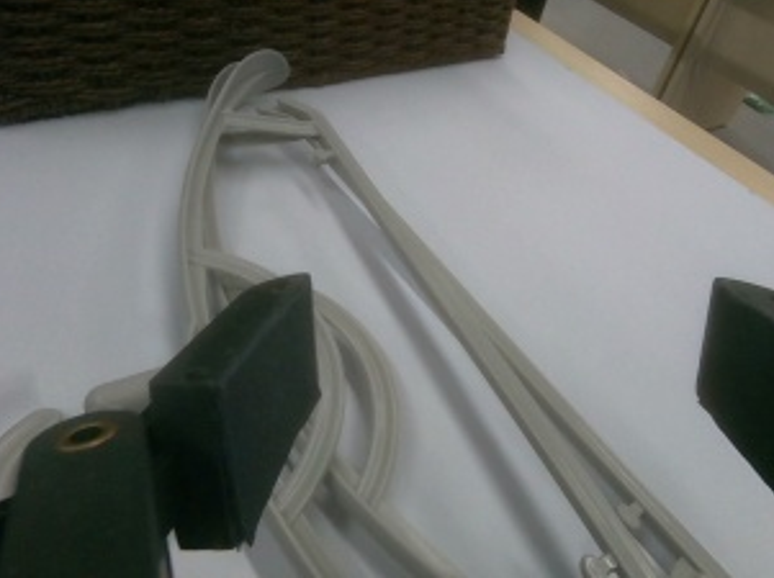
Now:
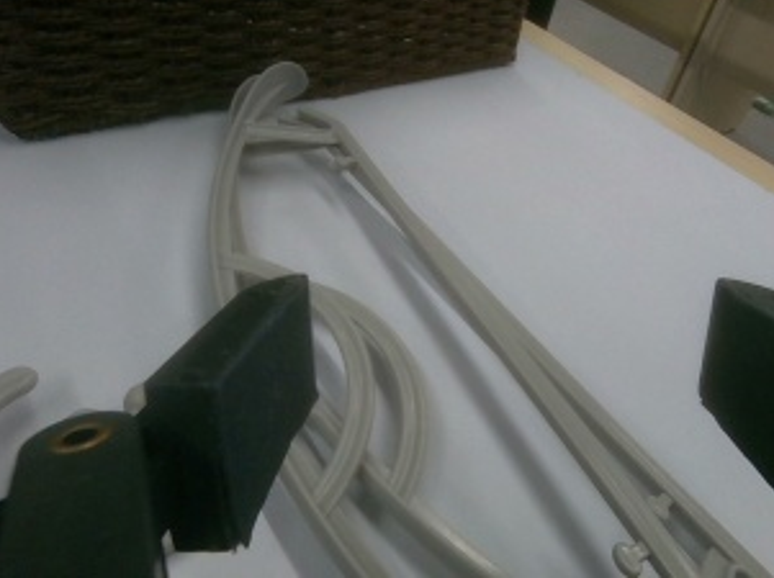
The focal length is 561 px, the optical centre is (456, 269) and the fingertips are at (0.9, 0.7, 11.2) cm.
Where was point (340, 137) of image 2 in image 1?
[320, 129]
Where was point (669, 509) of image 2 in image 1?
[640, 518]
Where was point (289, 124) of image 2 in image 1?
[268, 114]
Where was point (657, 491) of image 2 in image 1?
[628, 500]
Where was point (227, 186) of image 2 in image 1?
[201, 178]
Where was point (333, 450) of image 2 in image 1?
[300, 453]
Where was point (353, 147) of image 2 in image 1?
[333, 140]
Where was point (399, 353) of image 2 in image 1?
[372, 352]
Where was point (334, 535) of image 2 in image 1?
[297, 544]
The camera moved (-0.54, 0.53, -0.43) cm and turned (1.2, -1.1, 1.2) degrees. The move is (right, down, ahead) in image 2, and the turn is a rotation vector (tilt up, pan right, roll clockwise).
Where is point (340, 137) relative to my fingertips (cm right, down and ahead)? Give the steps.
Match in image 1: (320, 129)
Lens distortion: small
With the camera's turn undone = (320, 129) rotated by (-1.2, 1.1, -1.2) degrees = (329, 145)
Disparity in x = 329 - 340 = -11 px
Pixels from centre = 329 - 456 = -127 px
Depth = (focal length * move right - pixels from centre * move ahead) / disparity = (561 * (-0.54) - (-127) * (-0.43)) / (-11) = (-302.94 - 54.61) / (-11) = -357.55 / (-11) = 32.5 cm
Right of the camera = (x - centre x) * depth / focal length = (340 - 456) * 32.5 / 561 = -6.7 cm
Down from the camera = (y - centre y) * depth / focal length = (137 - 269) * 32.5 / 561 = -7.6 cm
Offset = (right, down, depth) - fingertips = (-6.7, -7.6, 32.5) - (0.9, 0.7, 11.2) = (-7.6, -8.3, 21.3) cm
Between the fingers? no
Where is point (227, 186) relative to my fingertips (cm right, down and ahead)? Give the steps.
Match in image 1: (201, 178)
Lens distortion: small
With the camera's turn undone = (201, 178) rotated by (-1.2, 1.1, -1.2) degrees = (213, 196)
Disparity in x = 213 - 227 = -14 px
Pixels from centre = 213 - 456 = -243 px
Depth = (focal length * move right - pixels from centre * move ahead) / disparity = (561 * (-0.54) - (-243) * (-0.43)) / (-14) = (-302.94 - 104.49) / (-14) = -407.43 / (-14) = 29.1 cm
Right of the camera: about -12.0 cm
Down from the camera: about -4.4 cm
Offset = (right, down, depth) - fingertips = (-12.0, -4.4, 29.1) - (0.9, 0.7, 11.2) = (-12.9, -5.1, 17.9) cm
Between the fingers? no
